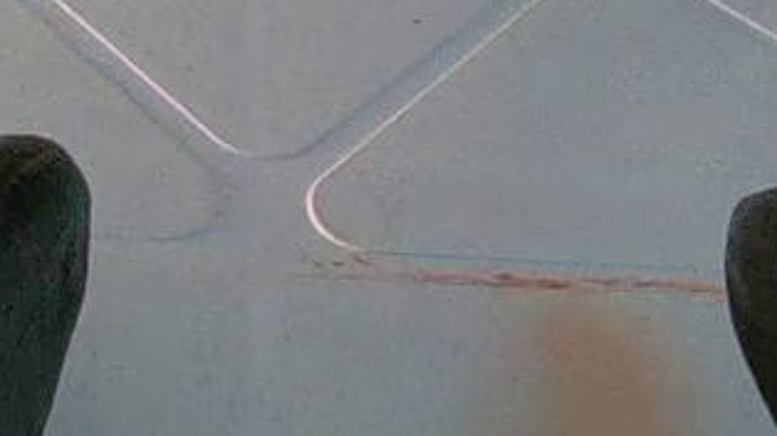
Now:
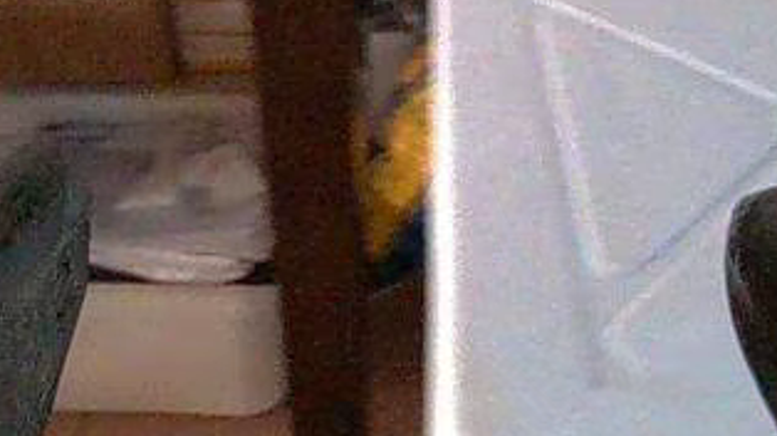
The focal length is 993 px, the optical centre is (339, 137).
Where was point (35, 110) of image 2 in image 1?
out of view
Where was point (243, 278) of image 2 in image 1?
out of view
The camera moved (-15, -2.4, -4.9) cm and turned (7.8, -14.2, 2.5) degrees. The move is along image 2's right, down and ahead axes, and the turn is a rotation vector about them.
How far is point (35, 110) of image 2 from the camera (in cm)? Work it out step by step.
Match in image 1: out of view, so can't triangulate
Depth ≈ 111.2 cm
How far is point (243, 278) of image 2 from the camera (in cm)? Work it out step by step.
Match in image 1: out of view, so can't triangulate
Depth ≈ 95.9 cm
